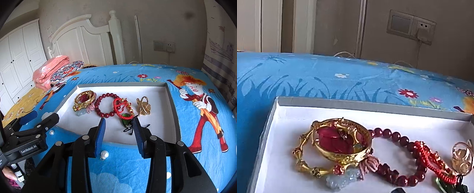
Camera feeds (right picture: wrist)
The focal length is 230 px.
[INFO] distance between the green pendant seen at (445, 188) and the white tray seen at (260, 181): 18.7 cm.
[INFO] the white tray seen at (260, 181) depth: 16.2 cm.
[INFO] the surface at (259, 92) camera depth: 31.9 cm.
